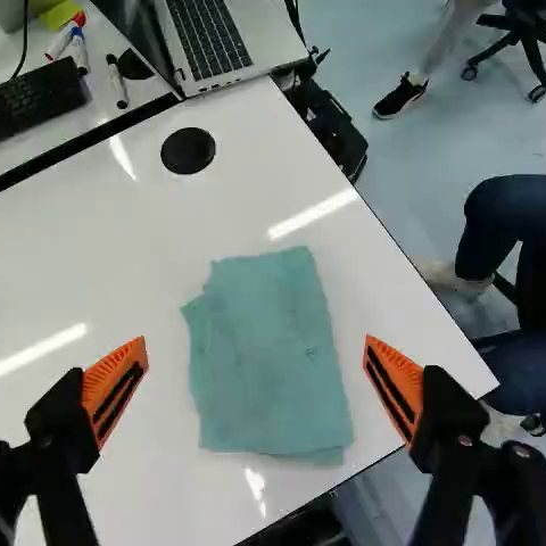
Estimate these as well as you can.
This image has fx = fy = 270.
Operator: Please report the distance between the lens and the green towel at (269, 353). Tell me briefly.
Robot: Relative to the camera, the green towel at (269, 353) sits at a depth of 33.1 centimetres.
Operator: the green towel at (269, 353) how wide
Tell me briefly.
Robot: The green towel at (269, 353) is roughly 18.4 centimetres across.
